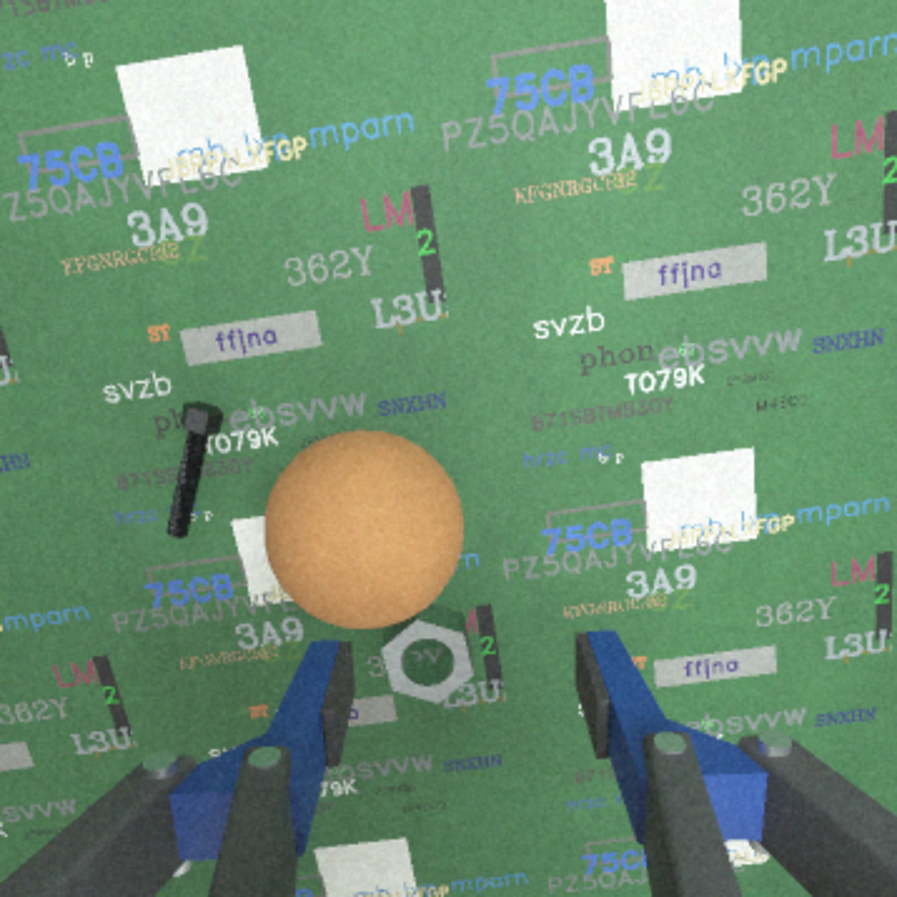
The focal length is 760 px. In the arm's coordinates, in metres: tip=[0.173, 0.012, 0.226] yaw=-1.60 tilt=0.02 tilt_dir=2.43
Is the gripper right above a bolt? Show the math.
Bolt: at (191, 462)
Spot straight below the gripper: (461, 461)
Gap right in the picture ≈ -0.097 m
Gap up in the picture ≈ 0.006 m
Picture right, in the arm's axes = (cos(yaw), sin(yaw)) = (cos(-1.60), sin(-1.60)) = (-0.029, -1.000)
Picture up, in the arm's axes = (-sin(yaw), cos(yaw)) = (1.000, -0.029)
Move = gap right × picture right + gap up × picture up = -0.097 × (-0.029, -1.000) + 0.006 × (1.000, -0.029) = (0.009, 0.097) m
New position = tip + move = (0.173, 0.012) + (0.009, 0.097) = (0.182, 0.109) m
Length of the move = √(0.009² + 0.097²) = 0.097 m
Lined up (within 0.02 m)? 0.097 ≥ 0.02, so no
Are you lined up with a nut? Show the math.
Nut: at (434, 672)
Spot straight below the gripper: (461, 461)
Gap right in the picture ≈ -0.014 m
Gap up in the picture ≈ -0.084 m
Picture right, in the arm's axes = (cos(yaw), sin(yaw)) = (cos(-1.60), sin(-1.60)) = (-0.029, -1.000)
Picture up, in the arm's axes = (-sin(yaw), cos(yaw)) = (1.000, -0.029)
Move = gap right × picture right + gap up × picture up = -0.014 × (-0.029, -1.000) + (-0.084) × (1.000, -0.029) = (-0.084, 0.016) m
New position = tip + move = (0.173, 0.012) + (-0.084, 0.016) = (0.089, 0.028) m
Length of the move = √((-0.084)² + 0.016²) = 0.086 m
Lined up (within 0.02 m)? 0.086 ≥ 0.02, so no
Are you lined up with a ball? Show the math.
Ball: at (364, 529)
Spot straight below the gripper: (461, 461)
Gap right in the picture ≈ -0.029 m
Gap up in the picture ≈ -0.002 m
Picture right, in the arm's axes = (cos(yaw), sin(yaw)) = (cos(-1.60), sin(-1.60)) = (-0.029, -1.000)
Picture up, in the arm's axes = (-sin(yaw), cos(yaw)) = (1.000, -0.029)
Move = gap right × picture right + gap up × picture up = -0.029 × (-0.029, -1.000) + (-0.002) × (1.000, -0.029) = (-0.001, 0.029) m
New position = tip + move = (0.173, 0.012) + (-0.001, 0.029) = (0.172, 0.041) m
Length of the move = √((-0.001)² + 0.029²) = 0.029 m
Lined up (within 0.02 m)? 0.029 ≥ 0.02, so no
